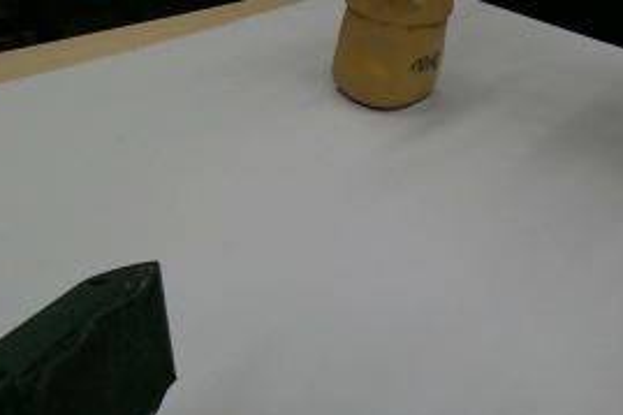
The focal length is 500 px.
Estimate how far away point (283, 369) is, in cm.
19.7
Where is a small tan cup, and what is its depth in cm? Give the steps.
Location: (392, 33)
Opposite edges: (336, 54), (441, 54)
Size in pixels = 441 - 336 = 105 px
Real size ~ 7.5 cm
Distance = focal length * real size / size in pixels = 500 * 7.5 / 105 = 35.7 cm
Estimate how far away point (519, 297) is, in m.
0.24
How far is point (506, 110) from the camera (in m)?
0.39
